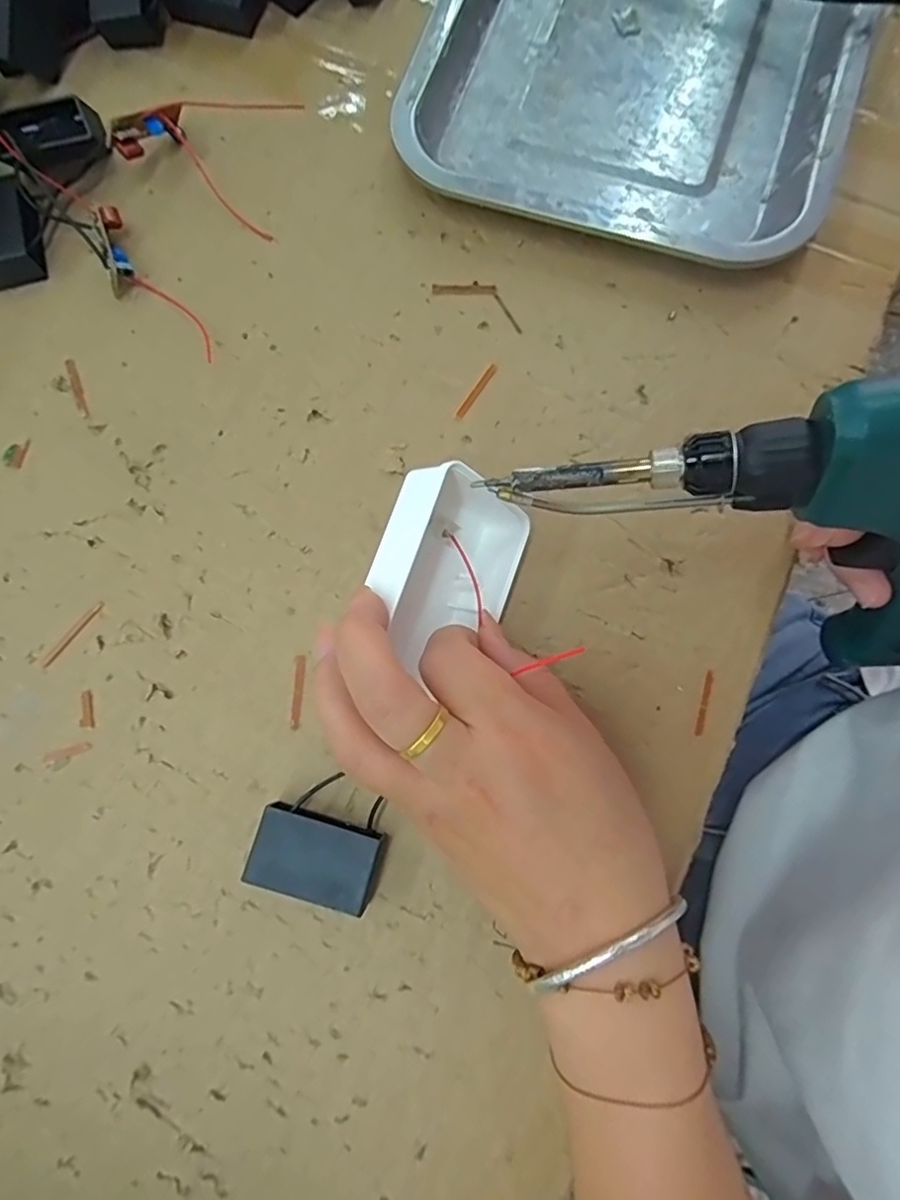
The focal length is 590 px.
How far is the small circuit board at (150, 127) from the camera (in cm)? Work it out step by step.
Endpoints: (110, 143), (178, 125)
Real size ≈ 3.5 cm
Size in the image = √((178 - 110)² + (143 - 125)²) = 70 px
Distance from the camera = focal length · real size / size in the image = 590 · 3.5 / 70 = 29.5 cm
